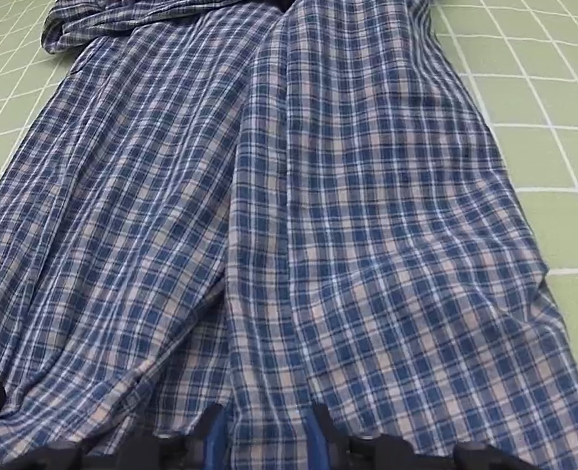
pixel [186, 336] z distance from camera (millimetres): 188
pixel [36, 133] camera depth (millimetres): 271
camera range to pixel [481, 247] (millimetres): 186
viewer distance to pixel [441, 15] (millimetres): 317
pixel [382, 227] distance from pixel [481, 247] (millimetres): 44
